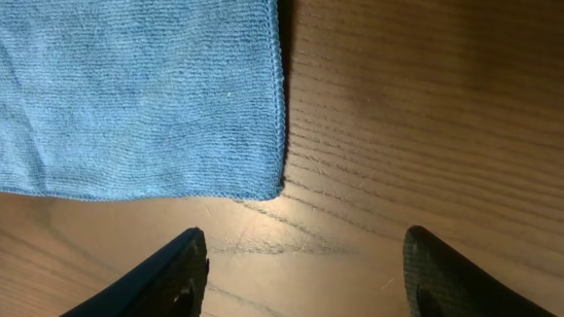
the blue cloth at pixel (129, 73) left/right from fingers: left: 8.5 cm
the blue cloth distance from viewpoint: 16.3 cm
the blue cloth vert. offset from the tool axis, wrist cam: up: 2.9 cm
